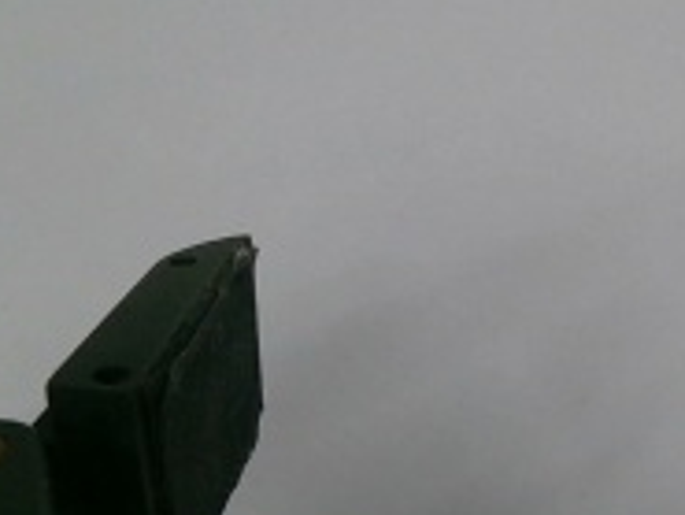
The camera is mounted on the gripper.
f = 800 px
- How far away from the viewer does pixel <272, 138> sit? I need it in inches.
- 6.9 in
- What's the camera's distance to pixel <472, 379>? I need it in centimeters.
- 14.5 cm
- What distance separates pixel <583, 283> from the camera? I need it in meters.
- 0.156 m
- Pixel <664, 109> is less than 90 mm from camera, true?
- no
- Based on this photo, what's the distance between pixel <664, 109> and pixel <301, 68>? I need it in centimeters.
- 8.4 cm
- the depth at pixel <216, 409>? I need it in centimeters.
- 8.9 cm
